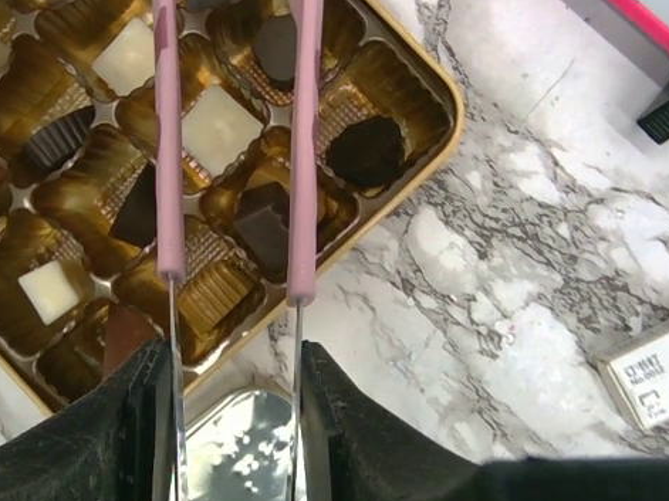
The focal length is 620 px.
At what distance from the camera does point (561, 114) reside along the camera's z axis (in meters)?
0.264

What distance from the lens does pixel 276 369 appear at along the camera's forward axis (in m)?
0.265

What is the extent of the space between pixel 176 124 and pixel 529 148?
0.544ft

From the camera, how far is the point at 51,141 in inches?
8.90

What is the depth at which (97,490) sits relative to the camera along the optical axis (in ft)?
0.224

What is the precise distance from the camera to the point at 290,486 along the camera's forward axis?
0.261 meters

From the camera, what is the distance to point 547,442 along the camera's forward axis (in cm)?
26.8

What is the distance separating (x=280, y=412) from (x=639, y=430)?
15.0cm

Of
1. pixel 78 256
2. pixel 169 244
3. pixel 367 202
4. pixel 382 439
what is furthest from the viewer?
pixel 78 256

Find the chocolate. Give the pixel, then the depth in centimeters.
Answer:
(222, 129), 23.4 centimeters

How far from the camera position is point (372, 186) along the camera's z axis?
22.0 centimetres

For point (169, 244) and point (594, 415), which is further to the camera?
point (594, 415)

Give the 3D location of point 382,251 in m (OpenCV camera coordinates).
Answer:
(0.019, 0.001, 0.265)

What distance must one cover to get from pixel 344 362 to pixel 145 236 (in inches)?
3.95

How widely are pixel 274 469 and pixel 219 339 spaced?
0.081 meters

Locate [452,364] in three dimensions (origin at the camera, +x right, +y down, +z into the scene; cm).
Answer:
(4.9, 4.8, 26.7)

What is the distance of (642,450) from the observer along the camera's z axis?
0.269 metres

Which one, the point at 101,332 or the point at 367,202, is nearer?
the point at 367,202
